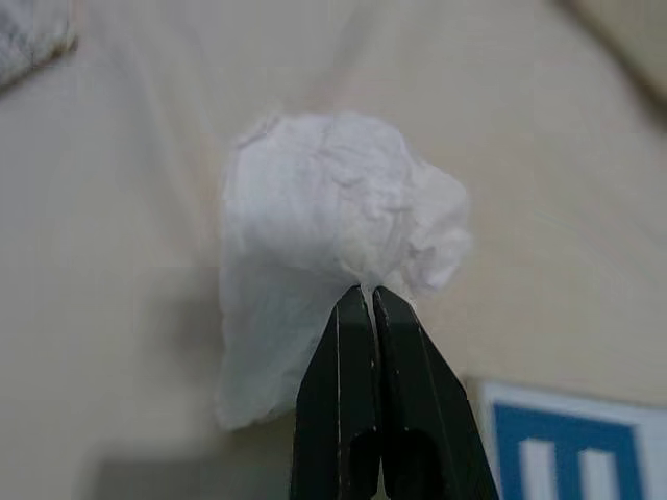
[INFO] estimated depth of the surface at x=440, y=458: 6 cm
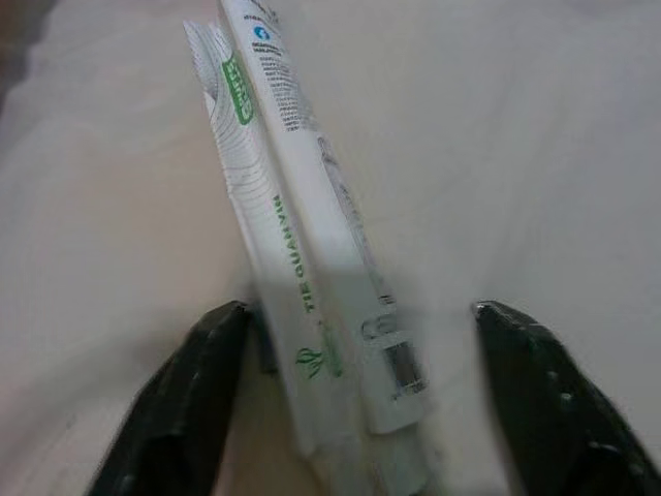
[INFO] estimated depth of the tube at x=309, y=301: 10 cm
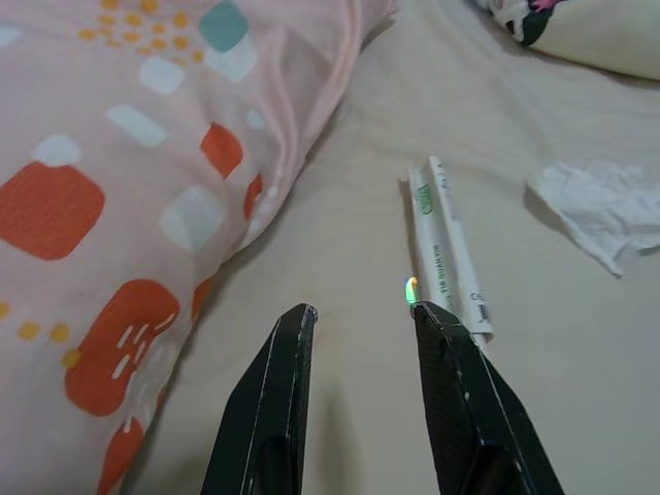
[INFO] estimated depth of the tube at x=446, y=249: 25 cm
